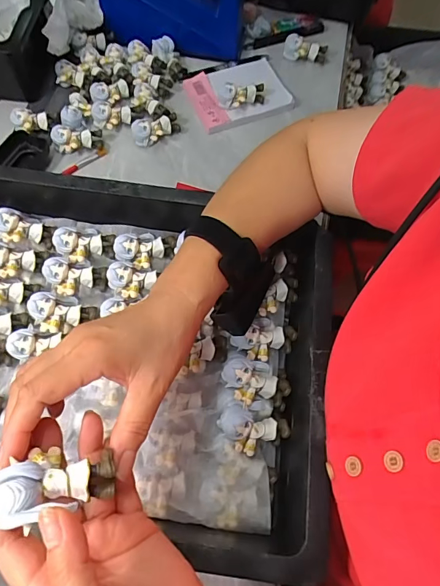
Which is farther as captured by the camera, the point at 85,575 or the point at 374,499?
the point at 374,499

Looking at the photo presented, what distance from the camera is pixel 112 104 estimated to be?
0.50 meters

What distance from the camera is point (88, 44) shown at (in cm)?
51.6

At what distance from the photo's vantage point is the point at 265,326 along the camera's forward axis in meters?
0.39

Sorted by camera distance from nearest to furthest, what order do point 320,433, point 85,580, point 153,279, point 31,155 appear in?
point 85,580 → point 320,433 → point 153,279 → point 31,155

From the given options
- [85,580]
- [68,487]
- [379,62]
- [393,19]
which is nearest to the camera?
[85,580]

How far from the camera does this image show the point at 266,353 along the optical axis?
37.2cm

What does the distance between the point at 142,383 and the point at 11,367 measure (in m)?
0.20

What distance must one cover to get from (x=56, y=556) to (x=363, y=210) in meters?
0.29

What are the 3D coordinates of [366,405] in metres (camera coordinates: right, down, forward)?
(0.092, 0.070, 0.246)

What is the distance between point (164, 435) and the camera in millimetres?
351

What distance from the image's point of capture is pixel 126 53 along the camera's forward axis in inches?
20.19

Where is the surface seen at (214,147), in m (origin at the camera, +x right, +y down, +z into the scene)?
(-0.007, -0.186, 0.503)

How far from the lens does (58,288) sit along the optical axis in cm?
39.3

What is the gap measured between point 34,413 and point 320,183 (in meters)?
0.27

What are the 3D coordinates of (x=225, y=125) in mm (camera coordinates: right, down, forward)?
(7, -213, 500)

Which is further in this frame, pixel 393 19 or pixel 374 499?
pixel 393 19

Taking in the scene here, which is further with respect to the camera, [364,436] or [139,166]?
[139,166]

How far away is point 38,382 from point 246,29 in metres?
0.50

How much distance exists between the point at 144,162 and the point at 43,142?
0.12m

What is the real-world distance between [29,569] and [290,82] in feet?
1.85

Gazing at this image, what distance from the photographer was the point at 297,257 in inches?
16.14

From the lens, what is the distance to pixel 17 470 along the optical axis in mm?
202
